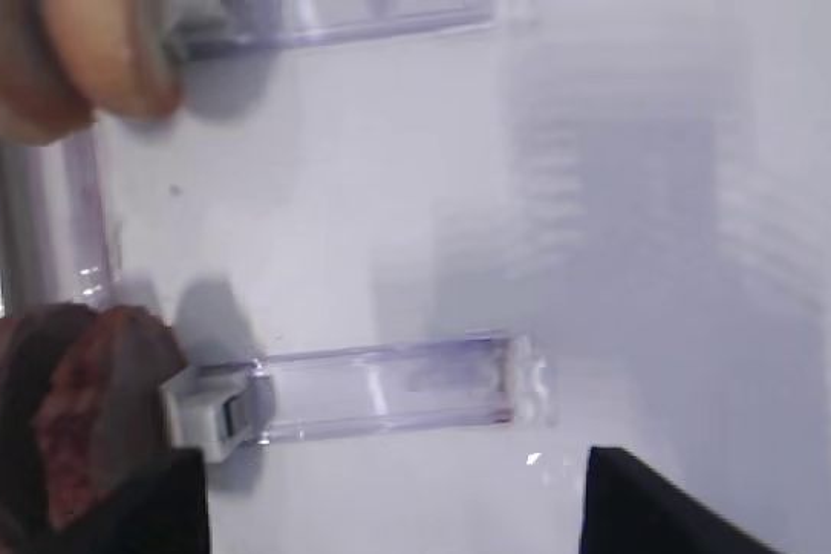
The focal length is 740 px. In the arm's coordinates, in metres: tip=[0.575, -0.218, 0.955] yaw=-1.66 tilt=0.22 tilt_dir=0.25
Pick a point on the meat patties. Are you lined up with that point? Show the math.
Meat patties: at (40, 429)
Spot straight below the gripper: (424, 334)
Gap right in the picture ≈ -0.101 m
Gap up in the picture ≈ -0.012 m
Picture right, in the arm's axes = (cos(yaw), sin(yaw)) = (cos(-1.66), sin(-1.66)) = (-0.089, -0.996)
Picture up, in the arm's axes = (-sin(yaw), cos(yaw)) = (0.996, -0.089)
Move = gap right × picture right + gap up × picture up = -0.101 × (-0.089, -0.996) + (-0.012) × (0.996, -0.089) = (-0.003, 0.102) m
New position = tip + move = (0.575, -0.218) + (-0.003, 0.102) = (0.572, -0.116) m
Distance to move = √((-0.003)² + 0.102²) = 0.102 m
Lined up (within 0.02 m)? 0.102 ≥ 0.02, so no
